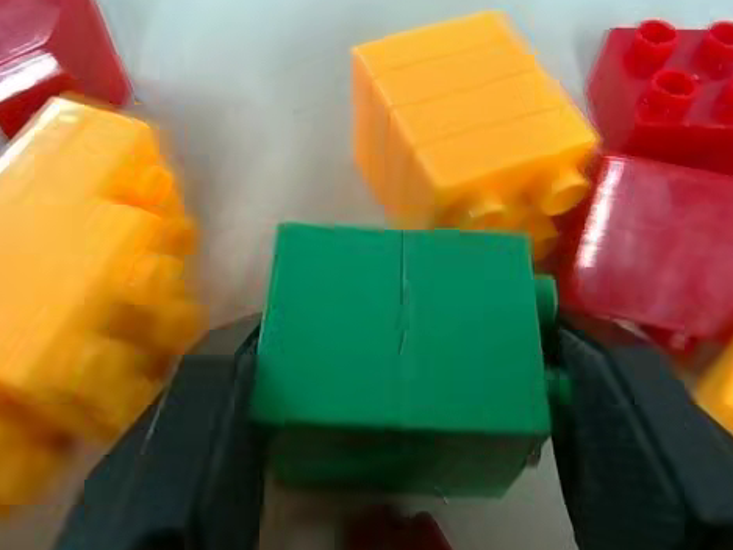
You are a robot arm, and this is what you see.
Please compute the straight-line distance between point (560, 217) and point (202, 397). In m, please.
0.078 m
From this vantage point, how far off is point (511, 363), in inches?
3.2 in
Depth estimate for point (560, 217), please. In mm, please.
118 mm
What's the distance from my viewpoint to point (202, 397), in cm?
7.0 cm
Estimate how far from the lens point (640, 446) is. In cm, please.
6.2 cm
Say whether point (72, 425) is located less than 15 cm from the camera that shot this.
yes
